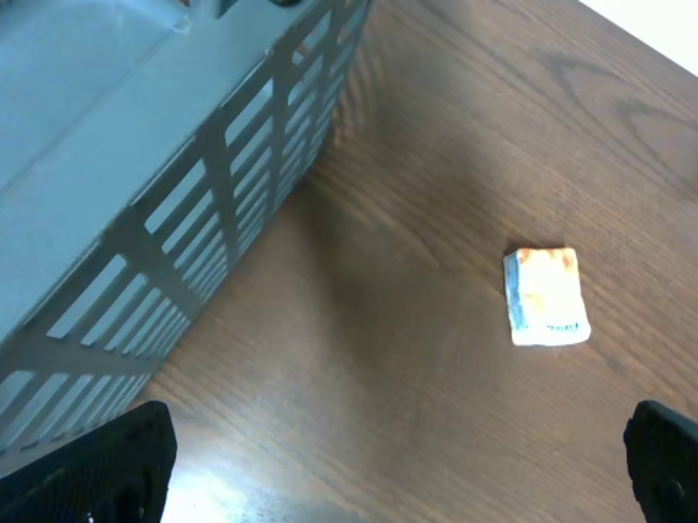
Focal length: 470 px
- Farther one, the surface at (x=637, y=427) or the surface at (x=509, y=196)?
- The surface at (x=509, y=196).
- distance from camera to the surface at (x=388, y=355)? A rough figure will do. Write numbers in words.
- Thirty-five centimetres.
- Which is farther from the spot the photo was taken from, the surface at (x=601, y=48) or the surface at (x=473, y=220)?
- The surface at (x=601, y=48).
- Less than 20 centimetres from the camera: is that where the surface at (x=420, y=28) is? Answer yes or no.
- No.
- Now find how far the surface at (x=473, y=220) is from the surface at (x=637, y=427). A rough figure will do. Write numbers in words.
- Thirty-two centimetres.
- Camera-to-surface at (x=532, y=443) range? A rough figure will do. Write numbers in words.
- Thirty-five centimetres.
